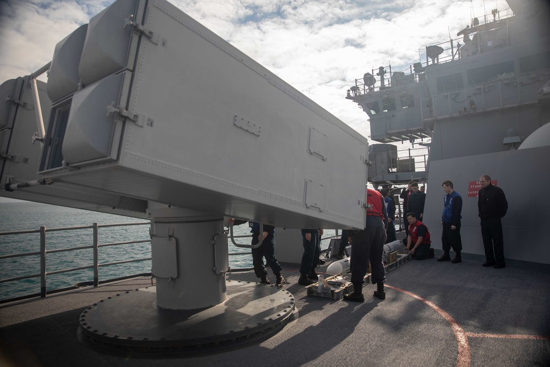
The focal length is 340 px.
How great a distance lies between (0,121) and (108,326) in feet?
9.60

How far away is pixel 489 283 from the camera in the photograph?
580 cm

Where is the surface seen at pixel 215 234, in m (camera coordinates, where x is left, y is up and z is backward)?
(0.80, -0.69, -4.60)

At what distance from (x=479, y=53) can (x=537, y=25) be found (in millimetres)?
2308

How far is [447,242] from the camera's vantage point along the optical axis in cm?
810

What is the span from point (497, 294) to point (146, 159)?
530 cm

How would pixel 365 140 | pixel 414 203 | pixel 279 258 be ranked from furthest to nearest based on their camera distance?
pixel 414 203
pixel 279 258
pixel 365 140

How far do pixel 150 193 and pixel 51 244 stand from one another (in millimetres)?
24148

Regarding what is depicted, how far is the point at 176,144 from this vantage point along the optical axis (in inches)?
110

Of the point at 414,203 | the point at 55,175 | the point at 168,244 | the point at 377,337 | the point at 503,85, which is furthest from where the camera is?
the point at 503,85

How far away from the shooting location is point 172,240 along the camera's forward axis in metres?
4.38

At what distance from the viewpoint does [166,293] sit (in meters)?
4.43

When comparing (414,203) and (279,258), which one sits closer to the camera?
(279,258)

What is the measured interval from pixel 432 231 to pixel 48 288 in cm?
1311

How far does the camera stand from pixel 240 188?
324 centimetres

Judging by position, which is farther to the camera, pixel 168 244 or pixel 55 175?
pixel 168 244

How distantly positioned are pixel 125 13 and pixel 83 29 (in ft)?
2.41

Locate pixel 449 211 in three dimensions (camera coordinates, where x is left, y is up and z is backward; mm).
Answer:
(-4056, -654, -7977)

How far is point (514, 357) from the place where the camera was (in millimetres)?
3047

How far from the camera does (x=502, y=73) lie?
1458 cm

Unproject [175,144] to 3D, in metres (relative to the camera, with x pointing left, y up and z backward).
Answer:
(0.81, 0.31, -2.78)

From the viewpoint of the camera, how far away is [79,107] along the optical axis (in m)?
2.61

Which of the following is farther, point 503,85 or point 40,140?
point 503,85
